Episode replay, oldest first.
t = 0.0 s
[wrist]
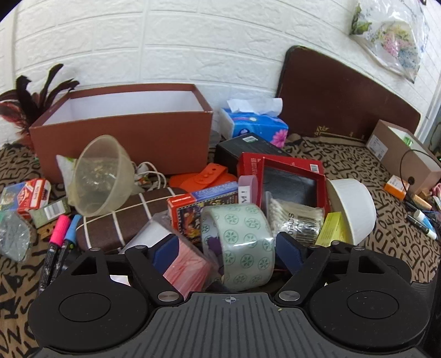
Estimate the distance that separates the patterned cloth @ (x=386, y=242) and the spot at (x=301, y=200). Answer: A string stretched from the patterned cloth @ (x=386, y=242) to the spot at (x=301, y=200) would measure 8.7 inches.
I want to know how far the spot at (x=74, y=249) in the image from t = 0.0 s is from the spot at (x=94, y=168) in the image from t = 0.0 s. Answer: From the spot at (x=74, y=249) in the image from t = 0.0 s to the spot at (x=94, y=168) in the image from t = 0.0 s it is 4.1 inches.
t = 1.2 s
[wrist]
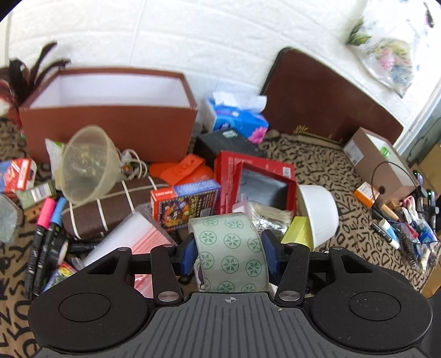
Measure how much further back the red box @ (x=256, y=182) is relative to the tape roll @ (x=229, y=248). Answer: The red box @ (x=256, y=182) is farther from the camera than the tape roll @ (x=229, y=248) by 6.8 inches.
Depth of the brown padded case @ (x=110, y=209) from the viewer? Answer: The range from the camera to the brown padded case @ (x=110, y=209) is 8.5 inches.
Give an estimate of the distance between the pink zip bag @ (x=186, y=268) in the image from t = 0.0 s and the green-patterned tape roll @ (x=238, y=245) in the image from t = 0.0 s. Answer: Between the pink zip bag @ (x=186, y=268) in the image from t = 0.0 s and the green-patterned tape roll @ (x=238, y=245) in the image from t = 0.0 s, the distance is 2.2 inches.
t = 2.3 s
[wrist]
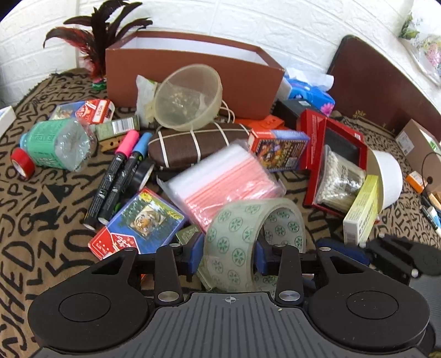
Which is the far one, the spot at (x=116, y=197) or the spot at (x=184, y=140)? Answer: Of the spot at (x=116, y=197) and the spot at (x=184, y=140), the camera is farther from the spot at (x=184, y=140).
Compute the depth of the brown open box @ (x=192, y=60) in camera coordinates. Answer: In camera coordinates, the brown open box @ (x=192, y=60) has a depth of 9.8 inches.
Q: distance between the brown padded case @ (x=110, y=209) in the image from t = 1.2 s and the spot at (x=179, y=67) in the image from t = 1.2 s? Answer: The 3D distance between the brown padded case @ (x=110, y=209) in the image from t = 1.2 s and the spot at (x=179, y=67) in the image from t = 1.2 s comes to 12.9 inches.
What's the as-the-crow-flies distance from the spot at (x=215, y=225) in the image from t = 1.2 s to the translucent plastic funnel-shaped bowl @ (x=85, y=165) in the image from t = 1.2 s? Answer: Straight-line distance, the spot at (x=215, y=225) in the image from t = 1.2 s to the translucent plastic funnel-shaped bowl @ (x=85, y=165) in the image from t = 1.2 s: 8.3 inches.
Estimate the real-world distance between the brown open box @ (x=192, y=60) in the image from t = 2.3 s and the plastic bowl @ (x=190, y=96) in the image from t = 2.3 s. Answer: The Euclidean distance from the brown open box @ (x=192, y=60) in the image from t = 2.3 s to the plastic bowl @ (x=190, y=96) in the image from t = 2.3 s measures 2.2 inches.
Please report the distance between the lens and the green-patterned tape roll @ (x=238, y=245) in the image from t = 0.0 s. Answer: Relative to the camera, the green-patterned tape roll @ (x=238, y=245) in the image from t = 0.0 s sits at a depth of 6.3 inches.
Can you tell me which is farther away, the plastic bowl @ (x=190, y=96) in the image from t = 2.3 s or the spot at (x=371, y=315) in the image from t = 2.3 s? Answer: Comparing how far the plastic bowl @ (x=190, y=96) in the image from t = 2.3 s and the spot at (x=371, y=315) in the image from t = 2.3 s are from the camera, the farther is the plastic bowl @ (x=190, y=96) in the image from t = 2.3 s.
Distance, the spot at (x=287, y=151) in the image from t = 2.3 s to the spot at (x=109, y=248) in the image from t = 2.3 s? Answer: The spot at (x=287, y=151) in the image from t = 2.3 s and the spot at (x=109, y=248) in the image from t = 2.3 s sit about 9.4 inches from each other.
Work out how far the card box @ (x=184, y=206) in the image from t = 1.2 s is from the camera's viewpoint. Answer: The range from the camera to the card box @ (x=184, y=206) in the image from t = 1.2 s is 9.8 inches.
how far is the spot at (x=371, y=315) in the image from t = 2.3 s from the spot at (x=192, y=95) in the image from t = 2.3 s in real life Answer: A straight line from the spot at (x=192, y=95) in the image from t = 2.3 s to the spot at (x=371, y=315) in the image from t = 2.3 s would be 11.7 inches long.
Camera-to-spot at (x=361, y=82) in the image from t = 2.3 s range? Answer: The spot at (x=361, y=82) in the image from t = 2.3 s sits 17.7 inches from the camera.
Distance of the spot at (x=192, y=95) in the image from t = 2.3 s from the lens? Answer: The spot at (x=192, y=95) in the image from t = 2.3 s lies at roughly 10.5 inches from the camera.
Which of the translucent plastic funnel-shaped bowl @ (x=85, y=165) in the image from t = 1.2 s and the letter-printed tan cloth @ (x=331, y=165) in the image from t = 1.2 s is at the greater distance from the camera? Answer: Of the two, the translucent plastic funnel-shaped bowl @ (x=85, y=165) in the image from t = 1.2 s and the letter-printed tan cloth @ (x=331, y=165) in the image from t = 1.2 s, the farther is the letter-printed tan cloth.
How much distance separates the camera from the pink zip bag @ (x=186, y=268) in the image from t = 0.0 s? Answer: Along the camera's viewing axis, the pink zip bag @ (x=186, y=268) in the image from t = 0.0 s is 6.9 inches out.
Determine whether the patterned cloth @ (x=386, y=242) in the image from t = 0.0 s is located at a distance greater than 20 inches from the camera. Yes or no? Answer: no
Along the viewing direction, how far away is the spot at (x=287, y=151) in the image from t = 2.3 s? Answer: Seen from the camera, the spot at (x=287, y=151) in the image from t = 2.3 s lies at a depth of 10.5 inches.
